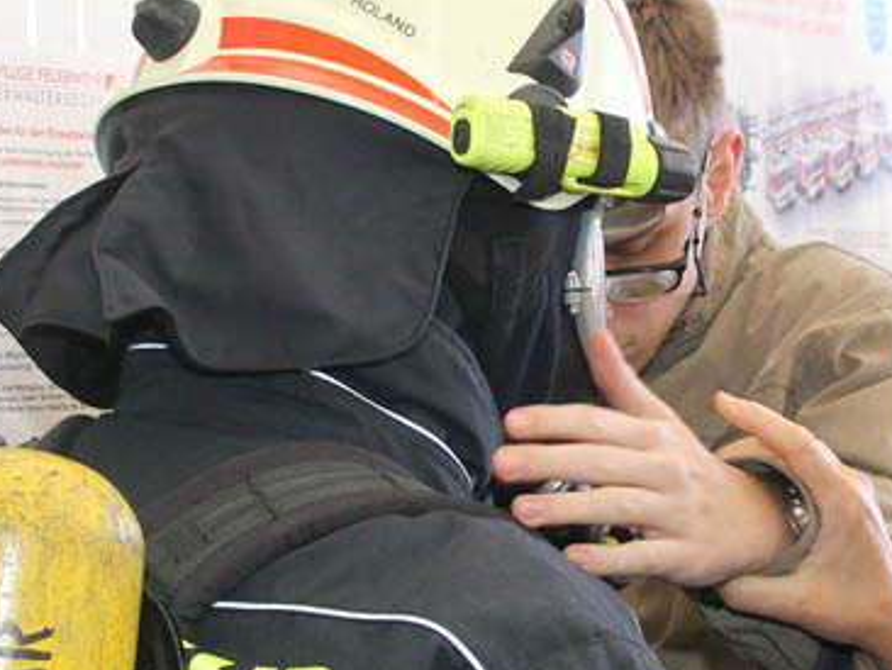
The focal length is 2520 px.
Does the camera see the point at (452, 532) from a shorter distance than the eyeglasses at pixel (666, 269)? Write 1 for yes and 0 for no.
1
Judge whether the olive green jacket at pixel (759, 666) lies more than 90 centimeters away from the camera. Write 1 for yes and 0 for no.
1
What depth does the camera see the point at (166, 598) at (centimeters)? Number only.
110.7
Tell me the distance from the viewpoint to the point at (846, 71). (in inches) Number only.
87.0
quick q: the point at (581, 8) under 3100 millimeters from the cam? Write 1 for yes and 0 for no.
1
